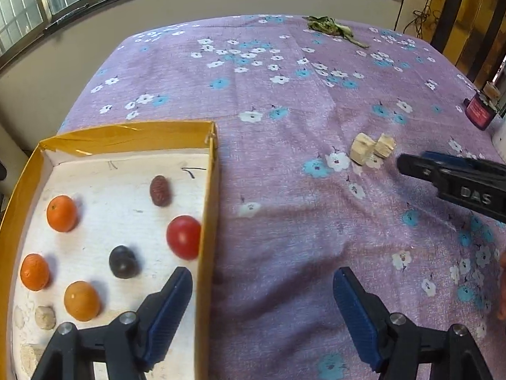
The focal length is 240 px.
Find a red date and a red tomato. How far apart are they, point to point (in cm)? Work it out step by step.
Red date: pixel (160, 191), depth ≈ 18.7 cm
Red tomato: pixel (183, 237), depth ≈ 15.8 cm
Offset in the image plane ≈ 4.6 cm
Depth offset = 18.7 − 15.8 = 2.9 cm
Total distance = √(offset in the image plane² + depth offset²) = √(4.6² + 2.9²) = 5.4 cm
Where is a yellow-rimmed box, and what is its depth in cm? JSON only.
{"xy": [209, 189], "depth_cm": 16.2}
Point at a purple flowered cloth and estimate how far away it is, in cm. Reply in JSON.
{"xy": [304, 181], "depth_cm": 21.1}
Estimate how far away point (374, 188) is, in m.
0.209
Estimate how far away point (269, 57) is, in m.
0.333
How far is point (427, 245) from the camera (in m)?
0.181
